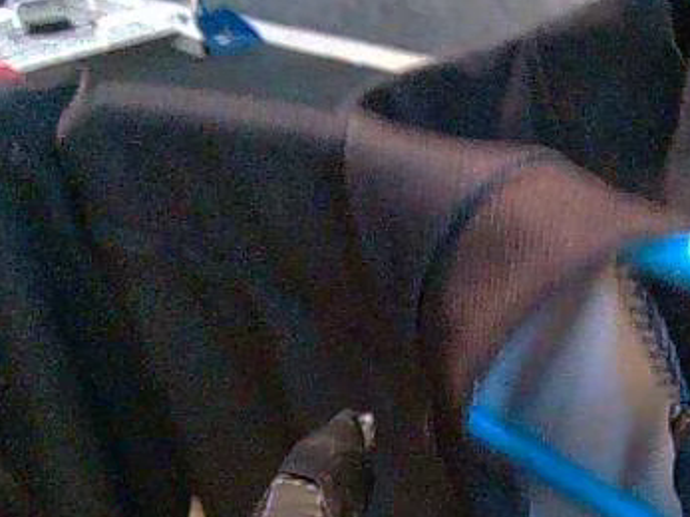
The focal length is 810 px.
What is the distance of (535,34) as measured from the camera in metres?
0.400

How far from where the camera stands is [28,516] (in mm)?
304

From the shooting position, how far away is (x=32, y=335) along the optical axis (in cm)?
26.8

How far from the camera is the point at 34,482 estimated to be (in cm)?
29.3

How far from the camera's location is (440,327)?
0.130 m

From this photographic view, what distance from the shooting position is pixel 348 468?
0.090 meters

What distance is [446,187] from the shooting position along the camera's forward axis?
12.8 cm

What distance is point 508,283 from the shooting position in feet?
0.393
